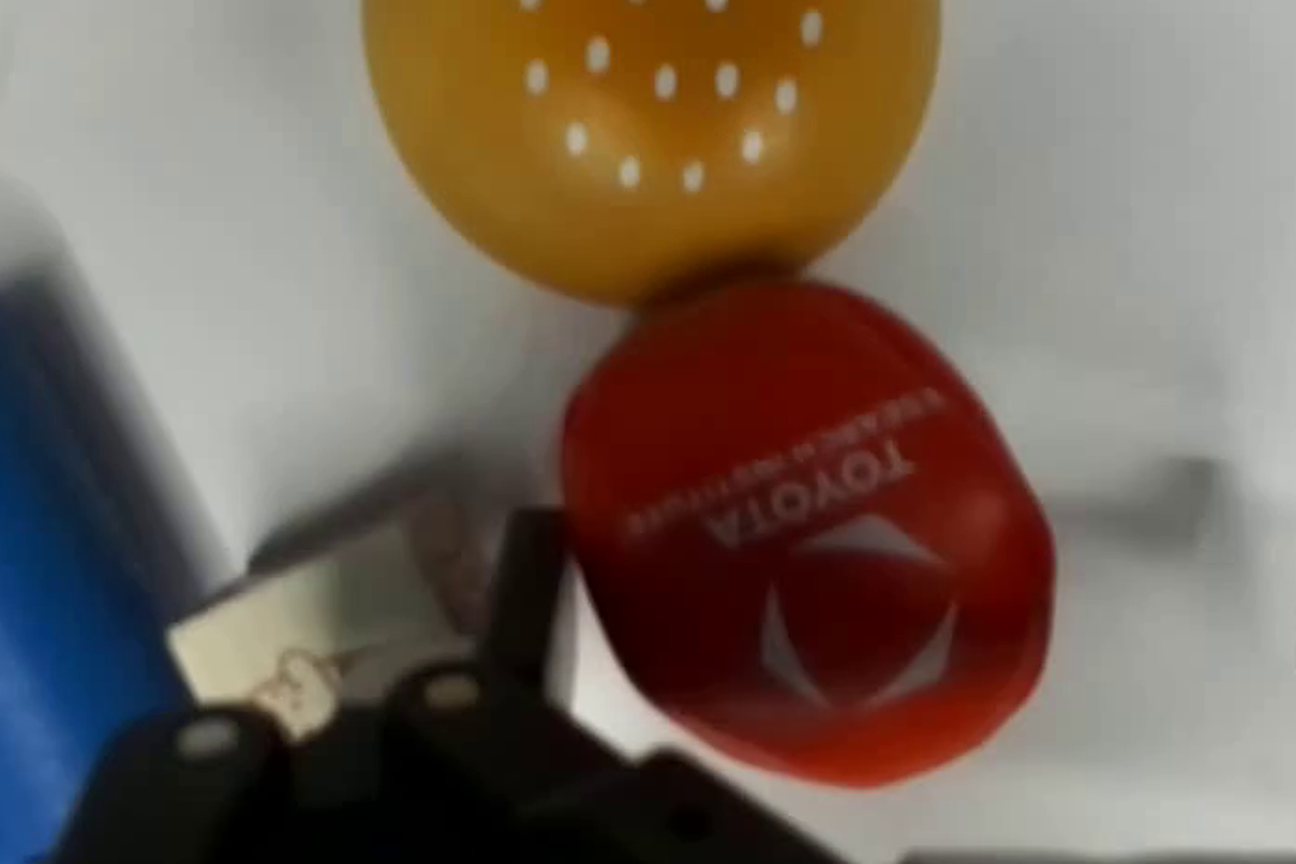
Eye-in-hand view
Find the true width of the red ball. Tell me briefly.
About 4.8 cm, judging by the image.
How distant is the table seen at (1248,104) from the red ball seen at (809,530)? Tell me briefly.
Best guess: 8.9 cm.
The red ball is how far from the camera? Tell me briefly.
It's about 14.3 cm away.
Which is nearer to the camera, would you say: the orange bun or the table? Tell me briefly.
The orange bun is nearer.
